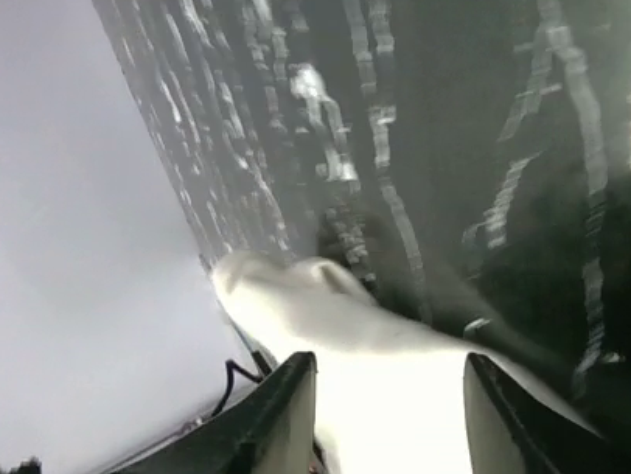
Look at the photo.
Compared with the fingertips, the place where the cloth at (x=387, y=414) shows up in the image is lower.
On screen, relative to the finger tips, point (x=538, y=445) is lower.
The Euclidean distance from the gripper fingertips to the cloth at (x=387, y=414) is 7.3 centimeters.
